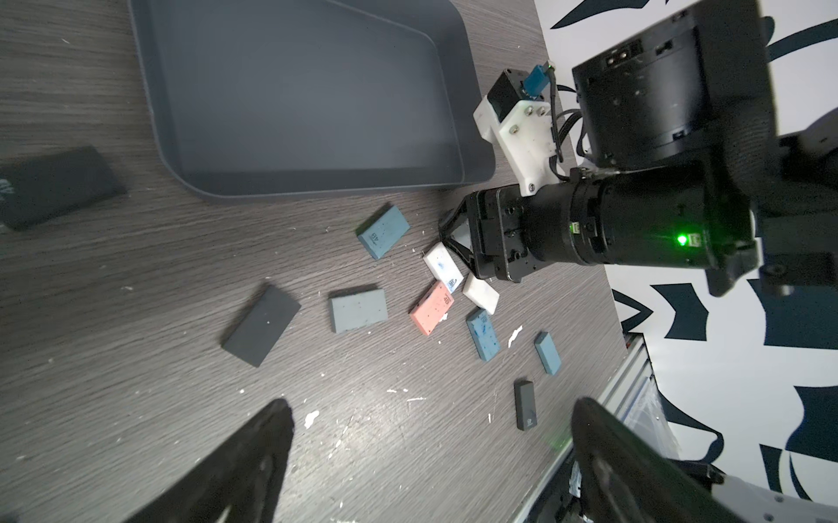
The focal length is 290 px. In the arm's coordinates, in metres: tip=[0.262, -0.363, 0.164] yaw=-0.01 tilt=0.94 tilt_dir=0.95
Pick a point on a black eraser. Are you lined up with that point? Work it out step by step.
Black eraser: at (260, 329)
Where the gripper would land, going straight down: (299, 371)
Gap right in the image ≈ -0.030 m
Gap up in the image ≈ 0.027 m
Image right, in the arm's axes = (cos(yaw), sin(yaw)) = (cos(-0.01), sin(-0.01)) = (1.000, -0.010)
Image up, in the arm's axes = (-sin(yaw), cos(yaw)) = (0.010, 1.000)
Move = gap right * image right + gap up * image up = -0.030 * (1.000, -0.010) + 0.027 * (0.010, 1.000) = (-0.030, 0.027) m
New position = tip + move = (0.262, -0.363) + (-0.030, 0.027) = (0.232, -0.336) m
Distance to move = sqrt((-0.030)^2 + 0.027^2) = 0.040 m
Lined up (within 0.02 m)? 0.040 >= 0.02, so no
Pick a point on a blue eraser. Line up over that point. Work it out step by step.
Blue eraser: at (388, 229)
Where the gripper would land, going straight down: (299, 371)
Gap right in the image ≈ 0.061 m
Gap up in the image ≈ 0.108 m
Image right, in the arm's axes = (cos(yaw), sin(yaw)) = (cos(-0.01), sin(-0.01)) = (1.000, -0.010)
Image up, in the arm's axes = (-sin(yaw), cos(yaw)) = (0.010, 1.000)
Move = gap right * image right + gap up * image up = 0.061 * (1.000, -0.010) + 0.108 * (0.010, 1.000) = (0.062, 0.107) m
New position = tip + move = (0.262, -0.363) + (0.062, 0.107) = (0.324, -0.256) m
Distance to move = sqrt(0.062^2 + 0.107^2) = 0.124 m
Lined up before the move (within 0.02 m)? 0.124 >= 0.02, so no
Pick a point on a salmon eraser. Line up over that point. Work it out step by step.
Salmon eraser: at (434, 303)
Where the gripper would land, going straight down: (299, 371)
Gap right in the image ≈ 0.115 m
Gap up in the image ≈ 0.049 m
Image right, in the arm's axes = (cos(yaw), sin(yaw)) = (cos(-0.01), sin(-0.01)) = (1.000, -0.010)
Image up, in the arm's axes = (-sin(yaw), cos(yaw)) = (0.010, 1.000)
Move = gap right * image right + gap up * image up = 0.115 * (1.000, -0.010) + 0.049 * (0.010, 1.000) = (0.115, 0.048) m
New position = tip + move = (0.262, -0.363) + (0.115, 0.048) = (0.377, -0.315) m
Distance to move = sqrt(0.115^2 + 0.048^2) = 0.125 m
Lined up before the move (within 0.02 m)? 0.125 >= 0.02, so no
